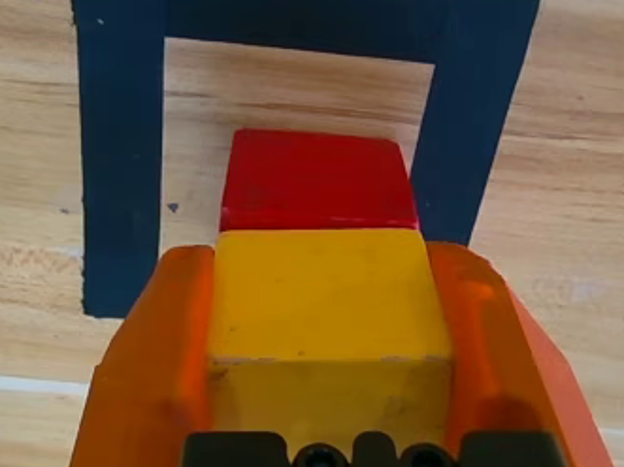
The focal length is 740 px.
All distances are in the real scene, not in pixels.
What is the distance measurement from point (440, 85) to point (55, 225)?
0.104 m

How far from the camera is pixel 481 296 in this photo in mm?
123

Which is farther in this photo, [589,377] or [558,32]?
[589,377]

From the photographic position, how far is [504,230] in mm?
196

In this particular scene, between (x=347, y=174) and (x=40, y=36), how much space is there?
0.077 meters

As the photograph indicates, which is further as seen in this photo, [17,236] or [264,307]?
[17,236]

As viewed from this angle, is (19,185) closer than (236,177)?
No

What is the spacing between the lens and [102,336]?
8.35 inches

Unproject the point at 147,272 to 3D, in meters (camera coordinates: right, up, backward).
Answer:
(-0.045, -0.011, -0.201)

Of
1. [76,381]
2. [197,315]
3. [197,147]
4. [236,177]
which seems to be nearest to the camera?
[197,315]

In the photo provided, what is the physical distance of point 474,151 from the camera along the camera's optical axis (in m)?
0.184

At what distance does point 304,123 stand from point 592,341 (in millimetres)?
109

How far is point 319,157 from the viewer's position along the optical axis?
16.8 centimetres

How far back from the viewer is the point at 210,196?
18.9 cm

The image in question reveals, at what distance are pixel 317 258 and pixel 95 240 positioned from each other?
0.084 metres

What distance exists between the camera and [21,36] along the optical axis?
16.6cm

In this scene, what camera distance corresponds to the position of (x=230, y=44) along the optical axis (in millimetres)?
168

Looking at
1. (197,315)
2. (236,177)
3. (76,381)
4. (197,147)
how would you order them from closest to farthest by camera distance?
(197,315) → (236,177) → (197,147) → (76,381)

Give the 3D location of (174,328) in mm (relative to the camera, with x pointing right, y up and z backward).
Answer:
(-21, -15, -113)

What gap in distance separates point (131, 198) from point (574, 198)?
11.4 centimetres

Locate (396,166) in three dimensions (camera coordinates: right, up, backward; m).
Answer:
(0.019, 0.015, -0.167)

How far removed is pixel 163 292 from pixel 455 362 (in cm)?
4.9

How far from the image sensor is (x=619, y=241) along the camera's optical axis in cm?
19.9
